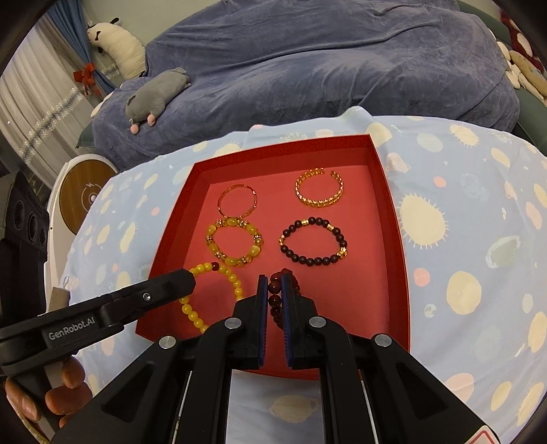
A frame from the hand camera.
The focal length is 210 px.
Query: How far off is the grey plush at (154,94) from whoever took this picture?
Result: 76.1 centimeters
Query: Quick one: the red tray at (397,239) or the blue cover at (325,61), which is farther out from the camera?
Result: the blue cover
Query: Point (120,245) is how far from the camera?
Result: 32.3 centimeters
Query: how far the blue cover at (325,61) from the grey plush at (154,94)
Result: 80.3 centimeters
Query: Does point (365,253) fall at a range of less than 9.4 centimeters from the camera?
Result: no
